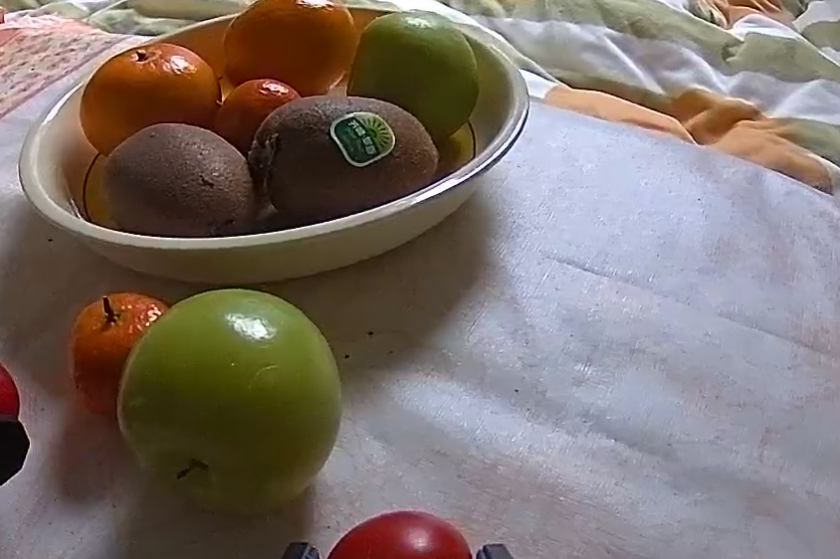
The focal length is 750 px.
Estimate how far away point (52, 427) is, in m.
0.209
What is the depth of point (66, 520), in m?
0.187
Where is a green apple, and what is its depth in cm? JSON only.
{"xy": [229, 405], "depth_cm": 15.8}
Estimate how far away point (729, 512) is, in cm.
18.2
